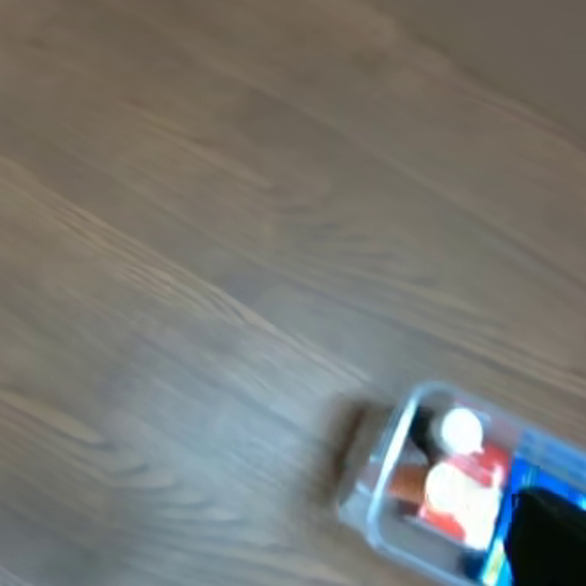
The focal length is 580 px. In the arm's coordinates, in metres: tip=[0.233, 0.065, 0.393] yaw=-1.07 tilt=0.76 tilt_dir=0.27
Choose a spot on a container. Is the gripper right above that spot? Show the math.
Container: pixel (399, 487)
Where the gripper would land: (125, 475)
Gap right in the image ≈ 0.196 m
Gap up in the image ≈ -0.006 m
Image right, in the arm's axes = (cos(yaw), sin(yaw)) = (cos(-1.07), sin(-1.07)) = (0.480, -0.877)
Image up, in the arm's axes = (-sin(yaw), cos(yaw)) = (0.877, 0.480)
Move = gap right × image right + gap up × image up = 0.196 × (0.480, -0.877) + (-0.006) × (0.877, 0.480) = (0.089, -0.175) m
New position = tip + move = (0.233, 0.065) + (0.089, -0.175) = (0.322, -0.110) m
Length of the move = √(0.089² + (-0.175)²) = 0.196 m
Lined up (within 0.02 m)? 0.196 ≥ 0.02, so no
